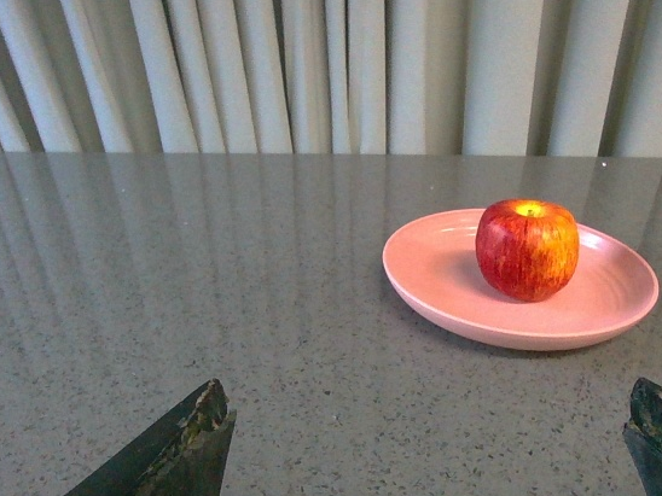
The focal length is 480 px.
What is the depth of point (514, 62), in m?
0.645
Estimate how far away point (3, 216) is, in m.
0.496
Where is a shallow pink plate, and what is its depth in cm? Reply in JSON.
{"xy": [429, 258], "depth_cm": 39.6}
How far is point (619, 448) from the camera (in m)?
0.237
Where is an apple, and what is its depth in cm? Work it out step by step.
Position in the image: (528, 244)
Edges: (476, 250), (579, 250)
Apparent span = 579 - 476 = 103 px
Actual span: about 6.8 cm
Distance from the camera = focal length * actual span / apparent span = 480 * 6.8 / 103 = 31.7 cm
